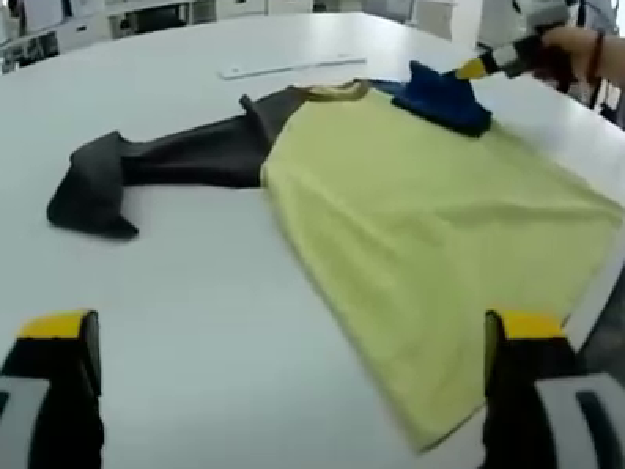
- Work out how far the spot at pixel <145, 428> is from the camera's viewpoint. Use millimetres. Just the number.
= 144
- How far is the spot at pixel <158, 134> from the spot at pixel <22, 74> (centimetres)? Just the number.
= 76.3
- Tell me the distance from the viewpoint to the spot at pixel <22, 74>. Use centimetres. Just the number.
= 60.2
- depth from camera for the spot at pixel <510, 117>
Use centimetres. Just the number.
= 45.2
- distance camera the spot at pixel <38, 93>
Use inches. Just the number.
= 18.8
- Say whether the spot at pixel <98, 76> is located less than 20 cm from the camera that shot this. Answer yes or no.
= No.
